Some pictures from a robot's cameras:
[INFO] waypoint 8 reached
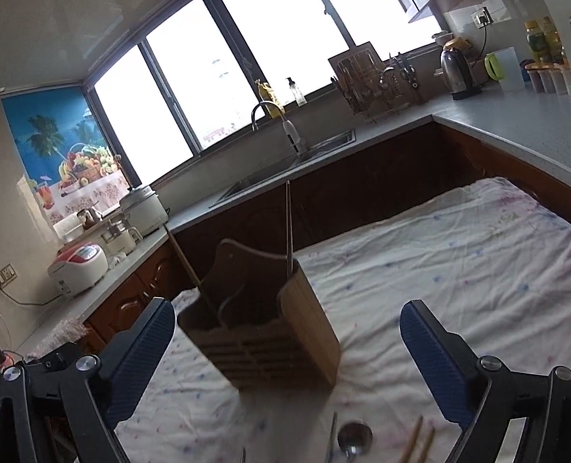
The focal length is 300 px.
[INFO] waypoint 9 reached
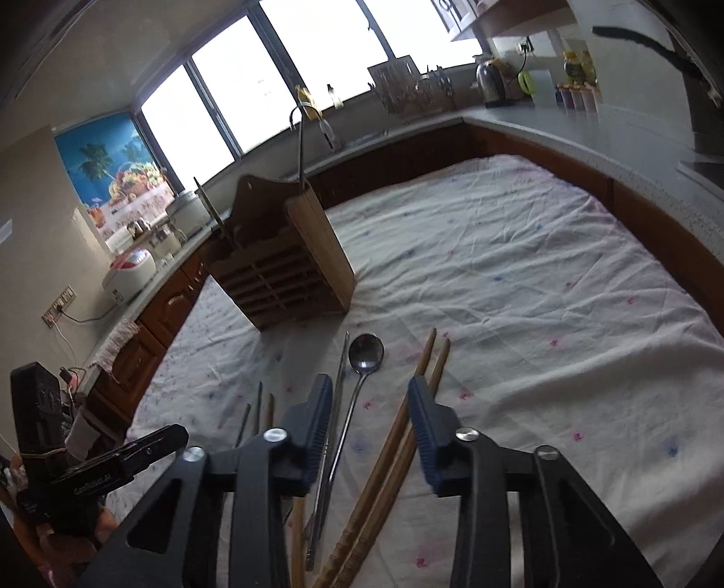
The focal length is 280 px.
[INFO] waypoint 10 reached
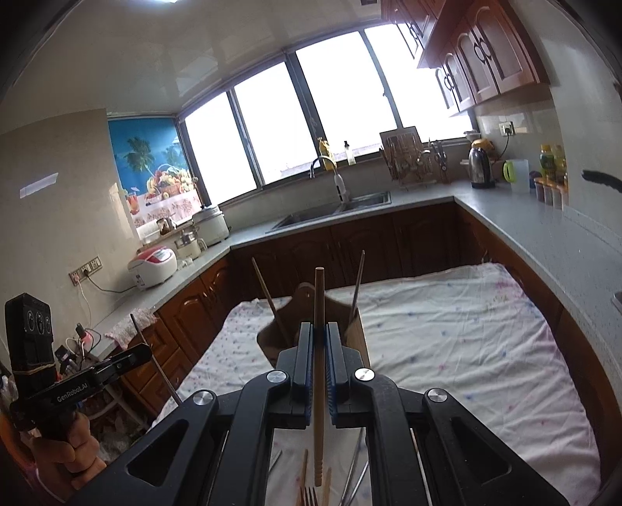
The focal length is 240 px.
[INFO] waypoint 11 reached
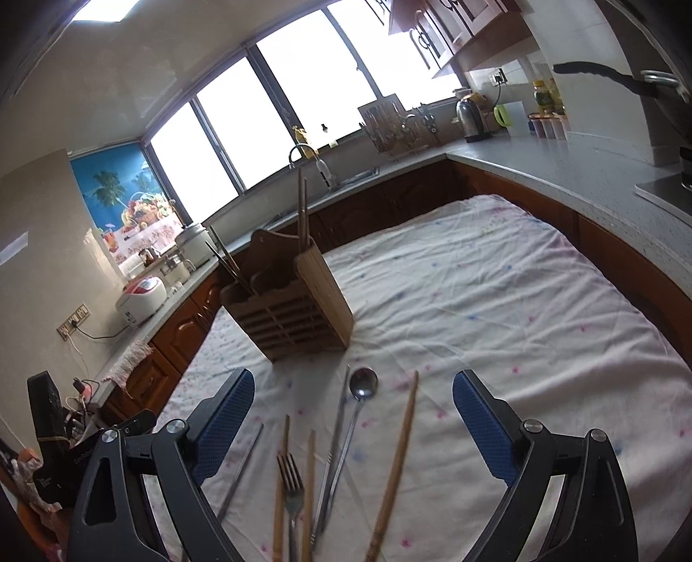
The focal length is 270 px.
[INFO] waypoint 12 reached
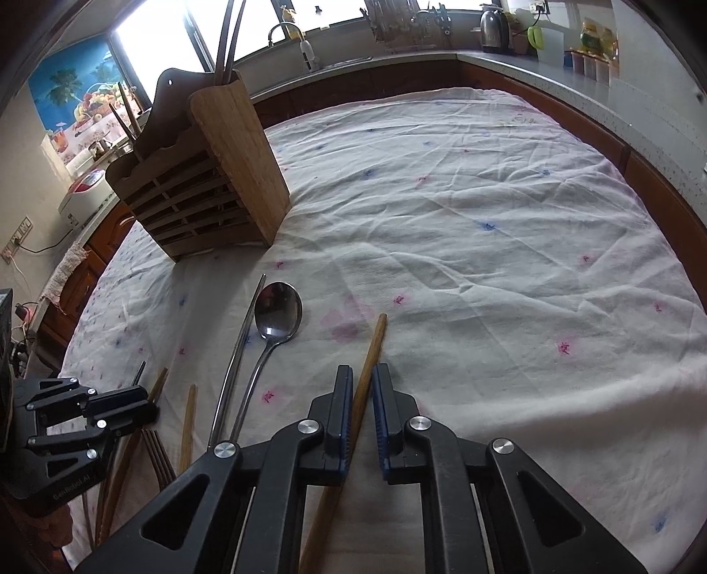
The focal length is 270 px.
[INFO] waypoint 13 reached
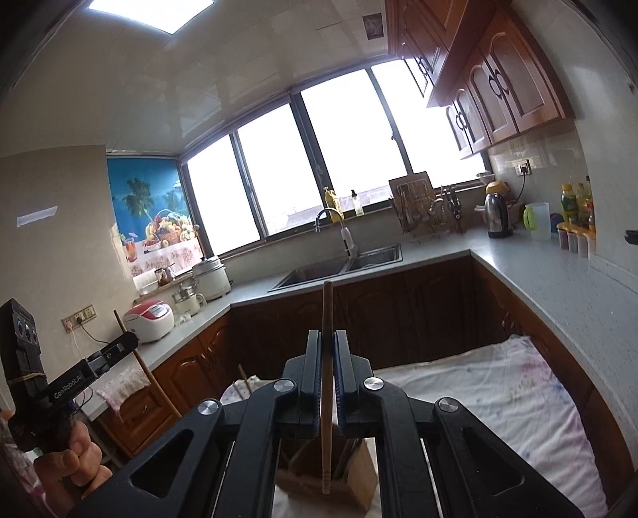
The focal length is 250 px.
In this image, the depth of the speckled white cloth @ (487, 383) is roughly 372 mm.
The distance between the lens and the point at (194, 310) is 1484 mm.
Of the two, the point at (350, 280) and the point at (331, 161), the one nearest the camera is the point at (350, 280).
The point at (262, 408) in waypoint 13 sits 66 mm from the camera.
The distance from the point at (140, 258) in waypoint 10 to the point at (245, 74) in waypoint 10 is 1801 mm.
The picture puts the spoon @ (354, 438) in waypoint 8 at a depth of 224 mm.
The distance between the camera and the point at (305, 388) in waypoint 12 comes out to 133 mm.
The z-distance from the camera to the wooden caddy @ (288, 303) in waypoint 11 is 331 mm.
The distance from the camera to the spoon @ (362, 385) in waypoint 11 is 277 mm.
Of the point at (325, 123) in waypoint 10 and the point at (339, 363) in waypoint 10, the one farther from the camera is the point at (325, 123) in waypoint 10.
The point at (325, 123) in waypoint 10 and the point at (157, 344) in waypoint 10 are 1941 mm apart.
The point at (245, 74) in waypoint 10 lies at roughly 1595 mm from the camera.
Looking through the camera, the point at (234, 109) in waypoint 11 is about 1608 mm away.
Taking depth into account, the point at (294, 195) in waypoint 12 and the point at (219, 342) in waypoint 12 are 159 mm apart.
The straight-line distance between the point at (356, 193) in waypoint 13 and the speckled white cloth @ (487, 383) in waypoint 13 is 1627 mm.
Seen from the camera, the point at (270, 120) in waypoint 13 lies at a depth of 1803 mm.
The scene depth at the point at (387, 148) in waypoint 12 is 266 mm.
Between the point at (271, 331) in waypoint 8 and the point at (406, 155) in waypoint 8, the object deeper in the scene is the point at (406, 155) in waypoint 8.
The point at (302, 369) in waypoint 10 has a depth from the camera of 84 mm.
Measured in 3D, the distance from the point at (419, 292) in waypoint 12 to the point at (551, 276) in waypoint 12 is 82 mm.
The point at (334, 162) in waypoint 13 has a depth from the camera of 1794 mm.
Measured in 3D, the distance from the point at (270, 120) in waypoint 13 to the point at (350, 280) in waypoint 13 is 1591 mm.
